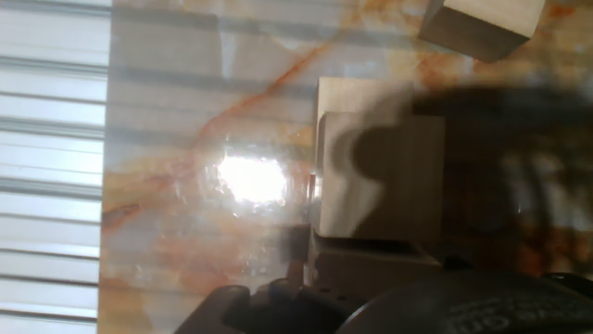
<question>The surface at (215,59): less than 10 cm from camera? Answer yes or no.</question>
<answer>no</answer>
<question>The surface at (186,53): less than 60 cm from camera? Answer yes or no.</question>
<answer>yes</answer>
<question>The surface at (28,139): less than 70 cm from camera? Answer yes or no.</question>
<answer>yes</answer>
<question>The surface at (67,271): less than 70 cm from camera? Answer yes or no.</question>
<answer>yes</answer>
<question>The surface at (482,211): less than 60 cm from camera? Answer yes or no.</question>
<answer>yes</answer>
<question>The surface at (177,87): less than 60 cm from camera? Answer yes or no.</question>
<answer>yes</answer>
